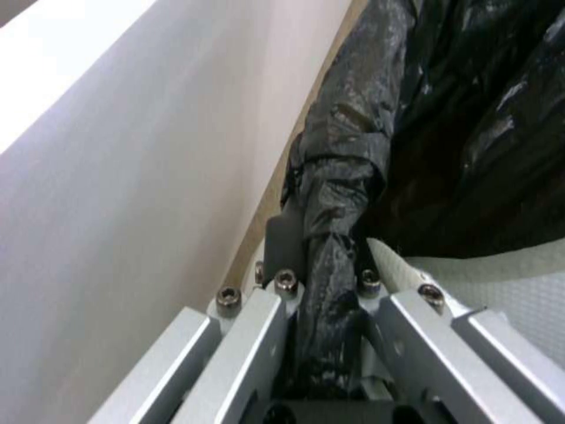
<question>How much distance separates the camera from the spot at pixel (221, 380)? Roughly is fine.</question>
<answer>3 inches</answer>
<question>If I'm looking through this camera, how far away is the spot at pixel (374, 43)?
A: 3 inches
B: 5 inches</question>
<answer>B: 5 inches</answer>
<question>Which is farther out, the spot at pixel (369, 320) or the spot at pixel (209, 267)?
A: the spot at pixel (209, 267)
B: the spot at pixel (369, 320)</question>
<answer>A: the spot at pixel (209, 267)</answer>
<question>Of the spot at pixel (253, 153) and the spot at pixel (346, 332), which one is farther from the camera?
A: the spot at pixel (253, 153)
B: the spot at pixel (346, 332)</question>
<answer>A: the spot at pixel (253, 153)</answer>
<question>is the spot at pixel (255, 333) closer than 6 inches to the camera
A: Yes
B: No</question>
<answer>A: Yes</answer>
